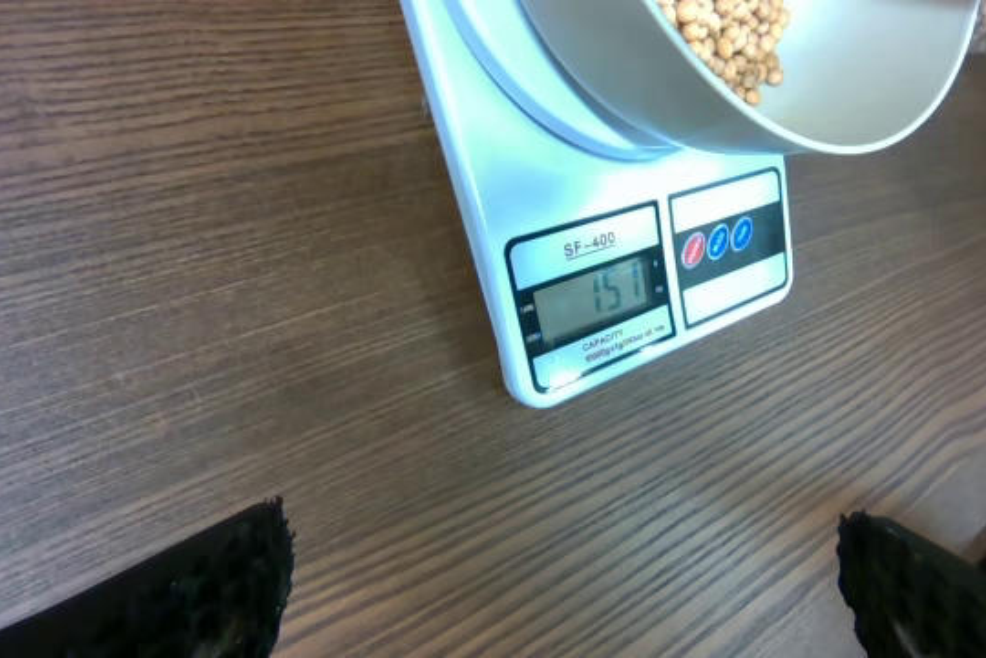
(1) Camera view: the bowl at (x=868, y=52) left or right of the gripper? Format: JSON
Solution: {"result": "right"}
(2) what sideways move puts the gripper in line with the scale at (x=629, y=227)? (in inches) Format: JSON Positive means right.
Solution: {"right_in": 0.7}
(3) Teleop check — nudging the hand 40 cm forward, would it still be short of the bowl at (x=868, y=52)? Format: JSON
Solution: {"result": false}
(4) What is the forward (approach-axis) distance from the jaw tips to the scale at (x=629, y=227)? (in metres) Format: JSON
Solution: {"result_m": 0.141}
